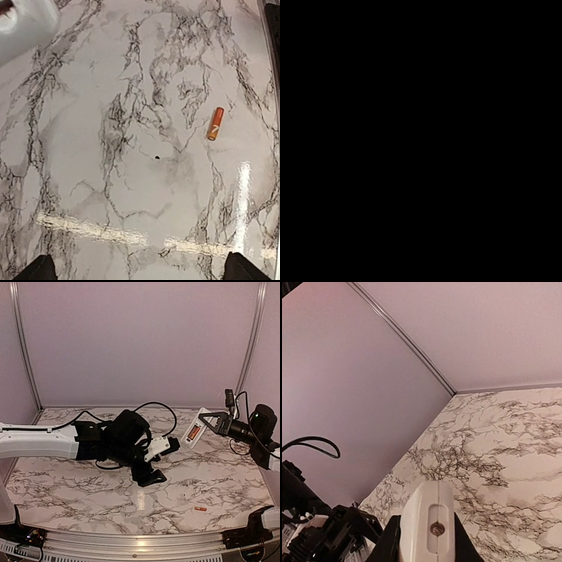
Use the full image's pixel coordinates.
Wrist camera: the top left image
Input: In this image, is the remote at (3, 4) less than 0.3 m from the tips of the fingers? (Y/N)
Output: Y
